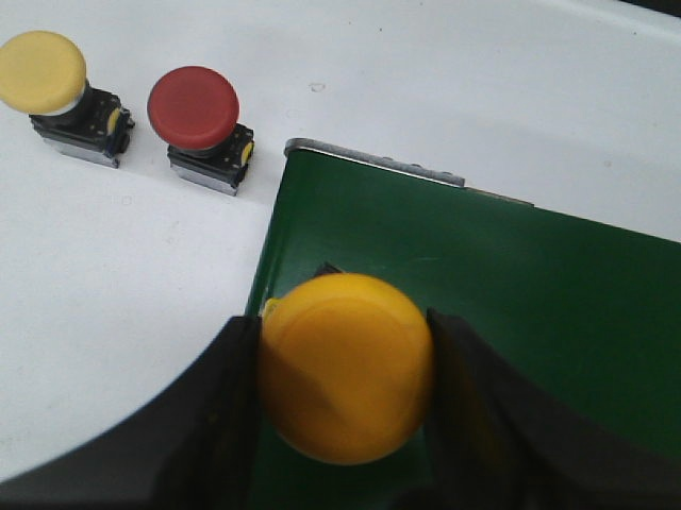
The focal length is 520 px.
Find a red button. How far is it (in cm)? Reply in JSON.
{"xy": [193, 106], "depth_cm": 22.3}
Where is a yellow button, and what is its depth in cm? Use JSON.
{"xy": [40, 63], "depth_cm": 22.2}
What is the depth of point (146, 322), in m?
0.273
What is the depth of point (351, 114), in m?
0.311
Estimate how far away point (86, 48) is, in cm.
30.6
